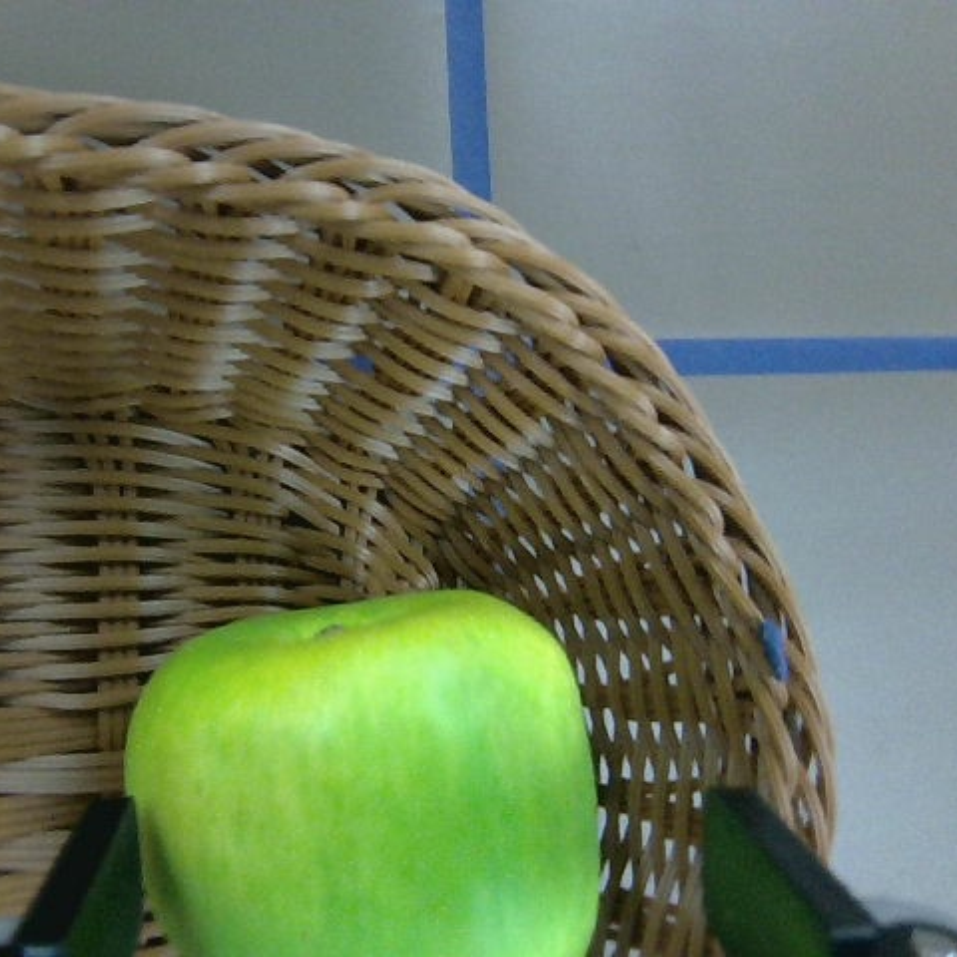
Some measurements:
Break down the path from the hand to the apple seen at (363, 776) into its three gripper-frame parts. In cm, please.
0.9 centimetres left, 1.1 centimetres up, 1.0 centimetres back
